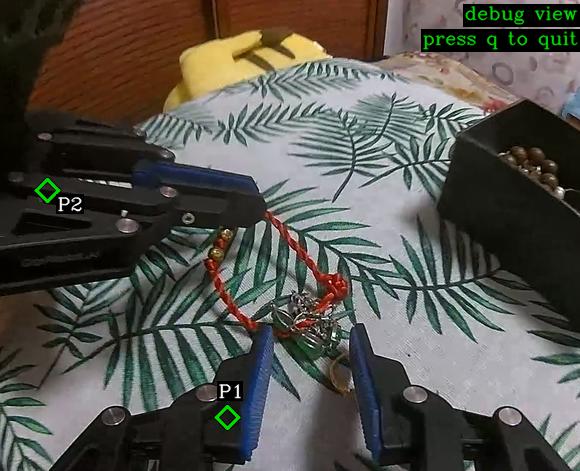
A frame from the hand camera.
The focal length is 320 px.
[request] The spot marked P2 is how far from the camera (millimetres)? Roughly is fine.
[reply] 82 millimeters.
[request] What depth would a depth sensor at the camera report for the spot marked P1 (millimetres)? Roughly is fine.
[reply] 67 millimeters.
